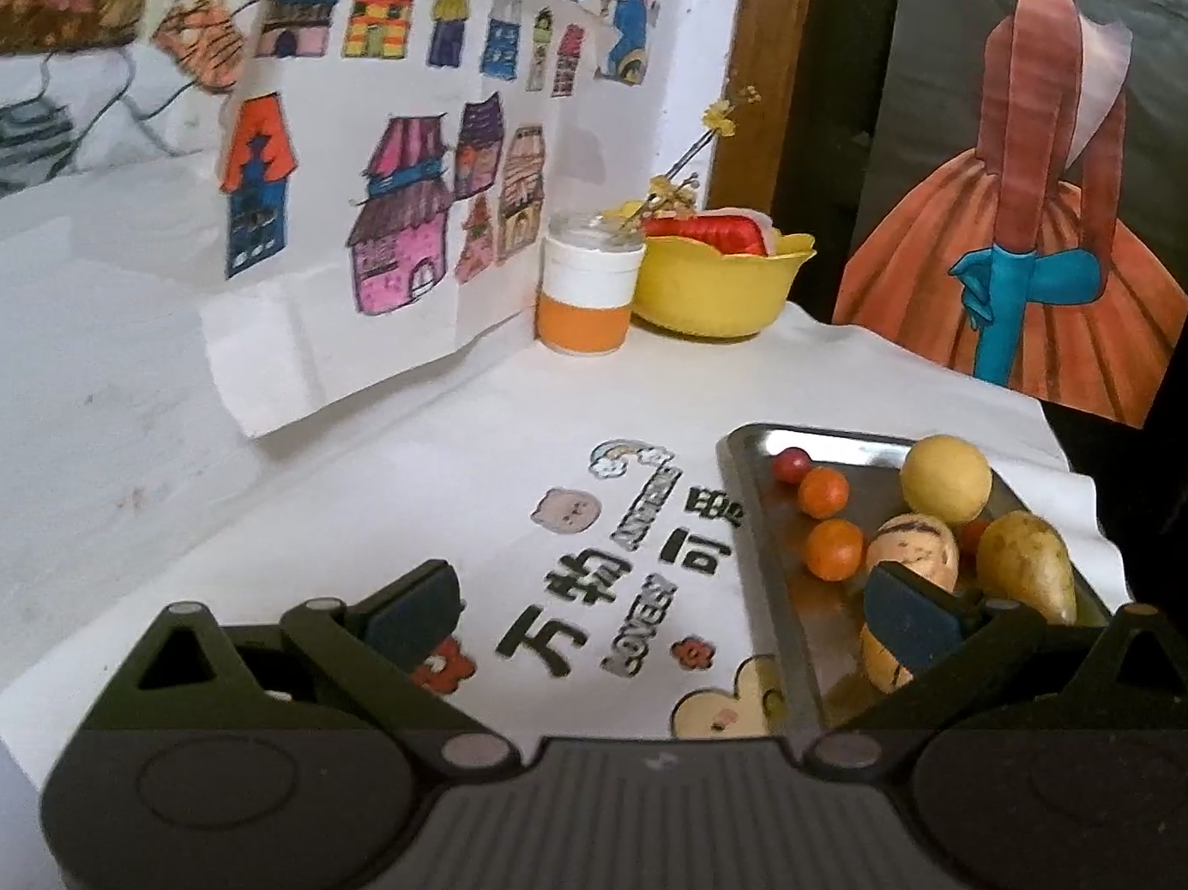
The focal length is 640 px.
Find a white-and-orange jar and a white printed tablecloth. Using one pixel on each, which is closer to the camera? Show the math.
White-and-orange jar: pixel (587, 294), depth: about 49.9 cm
White printed tablecloth: pixel (503, 470), depth: about 35.6 cm
Compare the depths: 35.6 < 49.9
Closer to the camera: white printed tablecloth
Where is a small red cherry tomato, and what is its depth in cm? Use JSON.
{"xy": [790, 463], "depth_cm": 38.8}
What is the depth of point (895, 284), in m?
0.91
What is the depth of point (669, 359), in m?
0.55
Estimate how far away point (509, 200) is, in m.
0.43
